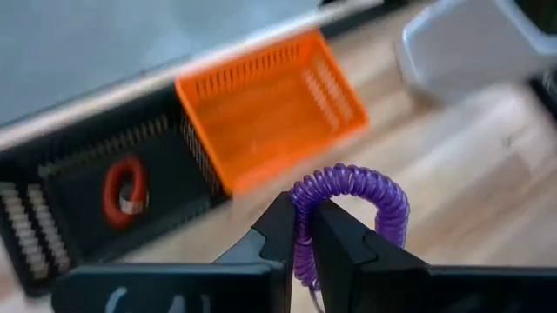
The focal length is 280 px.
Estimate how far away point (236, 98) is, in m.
0.305
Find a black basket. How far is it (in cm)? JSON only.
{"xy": [58, 235], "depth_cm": 23.3}
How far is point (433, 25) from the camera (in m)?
0.310
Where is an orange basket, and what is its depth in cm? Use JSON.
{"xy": [273, 107], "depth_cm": 31.3}
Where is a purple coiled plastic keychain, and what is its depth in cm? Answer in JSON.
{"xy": [354, 181], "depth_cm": 8.8}
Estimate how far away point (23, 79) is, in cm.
99.4
